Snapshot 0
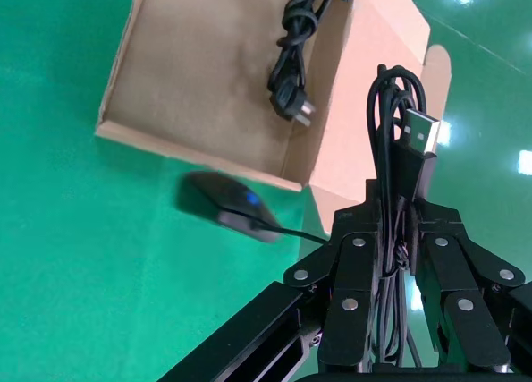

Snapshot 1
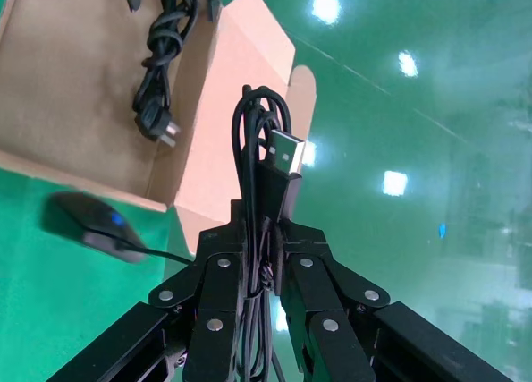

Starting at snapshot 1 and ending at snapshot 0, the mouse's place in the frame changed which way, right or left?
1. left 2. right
2
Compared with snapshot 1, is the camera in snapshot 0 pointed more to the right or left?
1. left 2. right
1
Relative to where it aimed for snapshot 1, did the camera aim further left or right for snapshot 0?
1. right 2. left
2
